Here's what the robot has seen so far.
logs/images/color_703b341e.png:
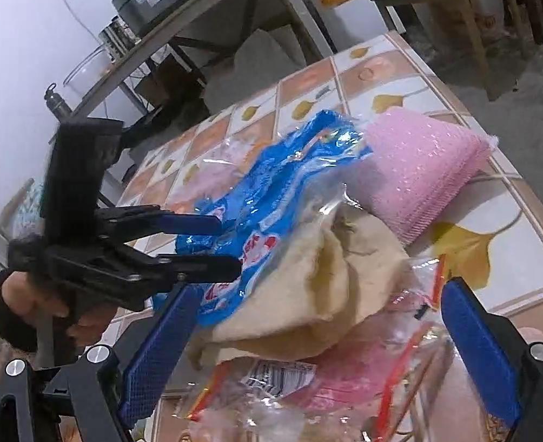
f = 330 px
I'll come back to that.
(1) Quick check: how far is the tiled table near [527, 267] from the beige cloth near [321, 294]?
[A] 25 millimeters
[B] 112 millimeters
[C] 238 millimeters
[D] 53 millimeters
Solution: B
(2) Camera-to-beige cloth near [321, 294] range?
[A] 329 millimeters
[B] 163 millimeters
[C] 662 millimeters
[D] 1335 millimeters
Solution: B
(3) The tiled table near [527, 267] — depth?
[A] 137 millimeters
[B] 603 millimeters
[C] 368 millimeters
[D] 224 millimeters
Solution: A
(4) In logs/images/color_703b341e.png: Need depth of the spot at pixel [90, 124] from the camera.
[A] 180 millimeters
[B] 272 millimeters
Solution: A
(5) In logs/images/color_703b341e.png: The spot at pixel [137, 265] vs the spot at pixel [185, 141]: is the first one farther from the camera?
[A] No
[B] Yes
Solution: A
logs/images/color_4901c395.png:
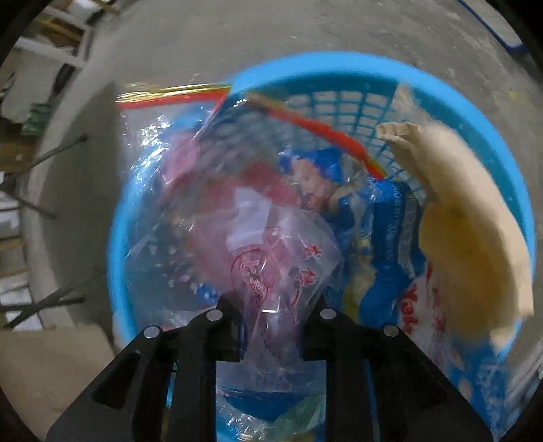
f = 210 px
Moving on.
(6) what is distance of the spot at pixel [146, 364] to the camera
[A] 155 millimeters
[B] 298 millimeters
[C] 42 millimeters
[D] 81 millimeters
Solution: C
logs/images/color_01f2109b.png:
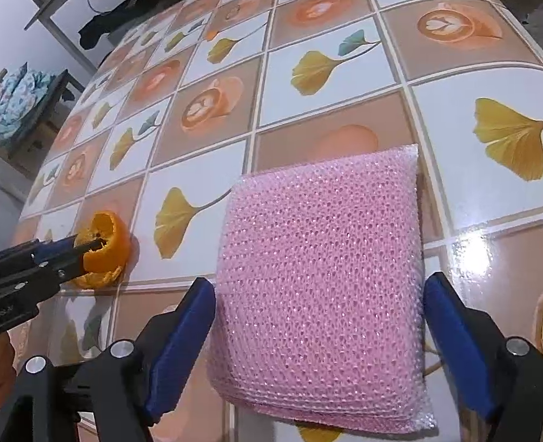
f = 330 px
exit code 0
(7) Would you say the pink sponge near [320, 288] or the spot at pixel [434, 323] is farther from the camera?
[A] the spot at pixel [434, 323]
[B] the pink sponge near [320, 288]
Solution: B
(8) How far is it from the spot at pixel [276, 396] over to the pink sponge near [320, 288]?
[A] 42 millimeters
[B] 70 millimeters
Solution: A
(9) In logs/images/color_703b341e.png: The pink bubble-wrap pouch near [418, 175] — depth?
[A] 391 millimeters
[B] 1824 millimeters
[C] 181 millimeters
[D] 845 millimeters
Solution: C
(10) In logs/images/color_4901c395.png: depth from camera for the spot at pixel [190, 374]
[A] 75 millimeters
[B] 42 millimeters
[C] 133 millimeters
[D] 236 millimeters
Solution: B
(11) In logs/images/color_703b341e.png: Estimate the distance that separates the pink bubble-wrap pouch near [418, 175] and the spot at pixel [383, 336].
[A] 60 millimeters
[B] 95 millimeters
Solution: B
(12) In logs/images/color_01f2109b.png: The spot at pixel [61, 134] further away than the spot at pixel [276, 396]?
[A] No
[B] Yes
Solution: B
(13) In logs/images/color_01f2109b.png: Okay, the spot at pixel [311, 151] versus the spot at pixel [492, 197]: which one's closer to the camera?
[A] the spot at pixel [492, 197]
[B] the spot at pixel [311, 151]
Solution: A
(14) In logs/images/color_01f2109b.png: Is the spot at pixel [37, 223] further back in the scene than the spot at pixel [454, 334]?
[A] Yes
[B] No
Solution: A
